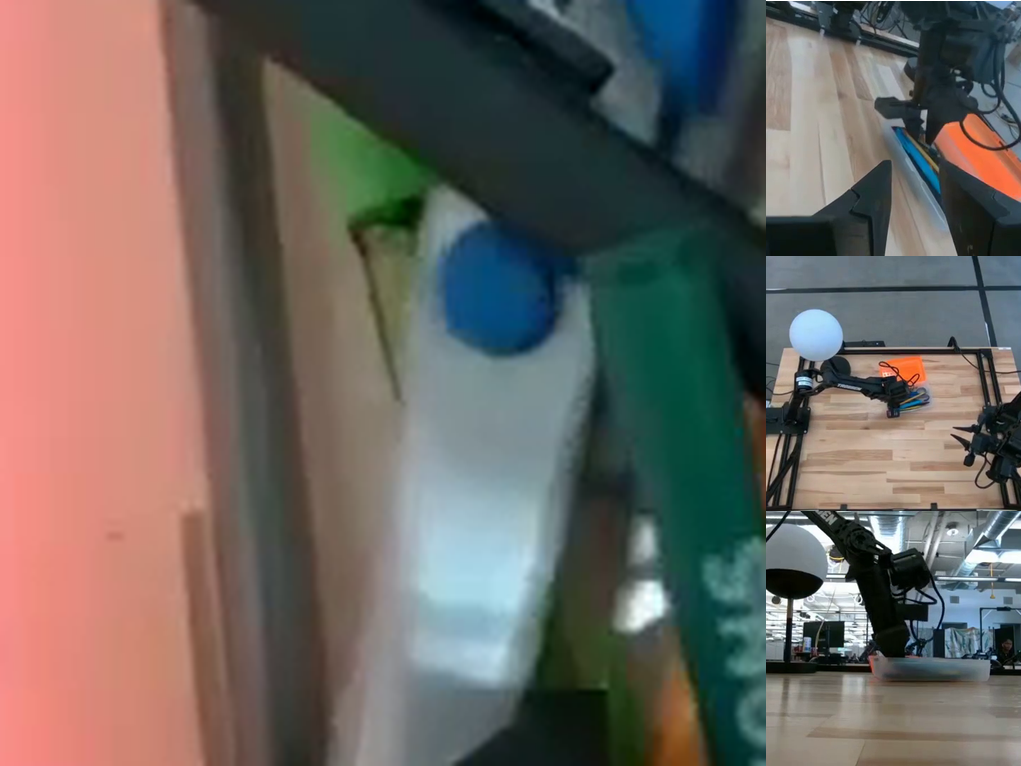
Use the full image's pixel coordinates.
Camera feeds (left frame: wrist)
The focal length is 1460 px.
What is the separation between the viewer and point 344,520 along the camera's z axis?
0.122 meters

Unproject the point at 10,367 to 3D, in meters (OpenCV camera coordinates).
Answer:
(-0.028, -0.001, 0.121)

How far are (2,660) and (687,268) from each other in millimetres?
60

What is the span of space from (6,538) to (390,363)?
1.26 inches

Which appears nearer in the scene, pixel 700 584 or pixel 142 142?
pixel 700 584

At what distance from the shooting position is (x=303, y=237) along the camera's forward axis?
0.415 ft

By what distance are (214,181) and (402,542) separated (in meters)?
0.038

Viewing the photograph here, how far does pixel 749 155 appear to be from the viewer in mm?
104

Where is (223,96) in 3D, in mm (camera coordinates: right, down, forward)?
(-12, -23, 128)

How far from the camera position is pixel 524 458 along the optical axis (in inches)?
4.04

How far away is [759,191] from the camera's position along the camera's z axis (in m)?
0.104

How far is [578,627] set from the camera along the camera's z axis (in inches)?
4.15

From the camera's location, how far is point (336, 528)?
122 millimetres

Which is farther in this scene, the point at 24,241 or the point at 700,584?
the point at 24,241

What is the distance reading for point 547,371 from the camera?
102 millimetres

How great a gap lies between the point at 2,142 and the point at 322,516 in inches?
1.50
